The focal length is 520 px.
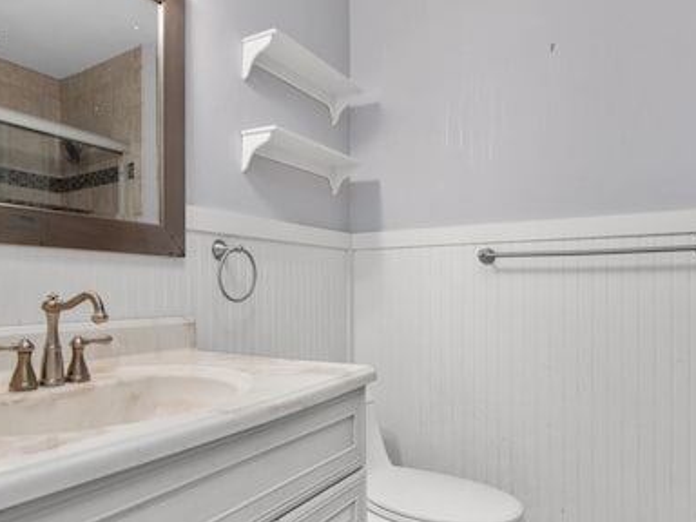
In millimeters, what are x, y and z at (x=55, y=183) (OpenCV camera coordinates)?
(-615, -160, 1043)

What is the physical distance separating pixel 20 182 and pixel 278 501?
778mm

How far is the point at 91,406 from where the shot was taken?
89 cm

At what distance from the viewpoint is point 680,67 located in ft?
5.41

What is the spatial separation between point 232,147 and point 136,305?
58cm

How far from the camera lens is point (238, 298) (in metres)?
1.52

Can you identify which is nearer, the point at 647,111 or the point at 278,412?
the point at 278,412

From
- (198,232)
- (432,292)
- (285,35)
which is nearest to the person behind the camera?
(198,232)

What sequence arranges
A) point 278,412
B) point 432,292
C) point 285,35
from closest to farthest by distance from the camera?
point 278,412
point 285,35
point 432,292

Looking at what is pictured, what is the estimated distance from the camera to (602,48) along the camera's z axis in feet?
5.73

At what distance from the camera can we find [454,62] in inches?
77.6

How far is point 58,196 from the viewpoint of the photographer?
105 cm

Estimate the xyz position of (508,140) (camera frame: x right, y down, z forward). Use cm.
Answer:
(54, -41, 187)

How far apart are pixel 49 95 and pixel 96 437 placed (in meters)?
0.84

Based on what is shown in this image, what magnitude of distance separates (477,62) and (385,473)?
1445mm

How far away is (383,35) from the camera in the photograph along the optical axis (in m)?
2.12

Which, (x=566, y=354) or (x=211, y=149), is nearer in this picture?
(x=211, y=149)

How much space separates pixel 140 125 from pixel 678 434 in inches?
67.0

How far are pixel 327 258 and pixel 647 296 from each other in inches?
40.6

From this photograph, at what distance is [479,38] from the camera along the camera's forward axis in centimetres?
193

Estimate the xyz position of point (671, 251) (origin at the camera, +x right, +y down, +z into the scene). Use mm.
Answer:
(912, -23, 1583)

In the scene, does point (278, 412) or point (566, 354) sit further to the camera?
point (566, 354)

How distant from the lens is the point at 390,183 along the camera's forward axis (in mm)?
2075
